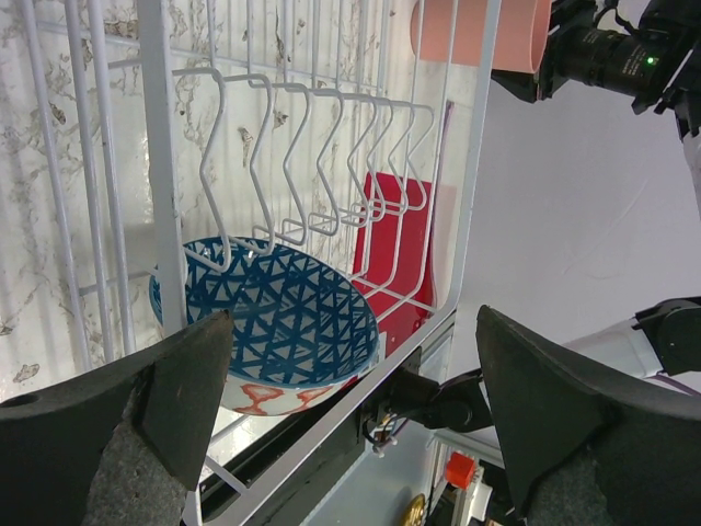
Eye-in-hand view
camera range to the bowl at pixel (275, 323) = 267 mm
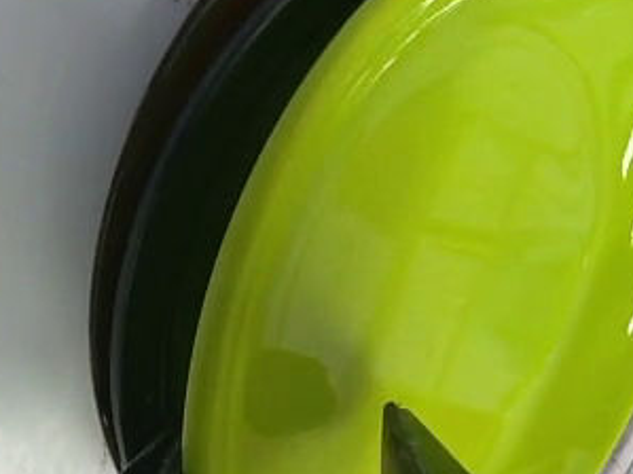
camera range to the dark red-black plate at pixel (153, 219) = 128 mm
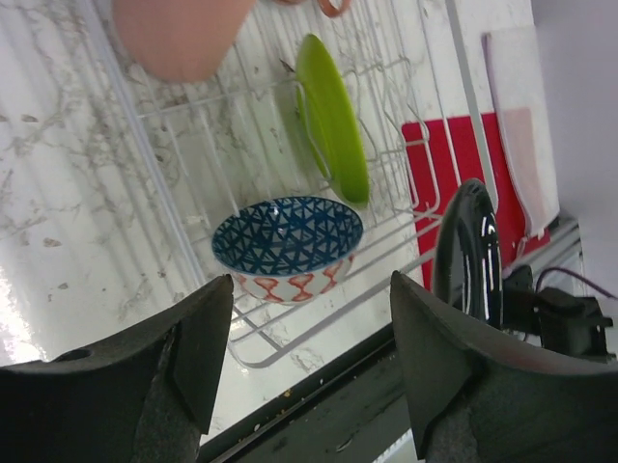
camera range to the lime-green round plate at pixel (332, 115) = 261 mm
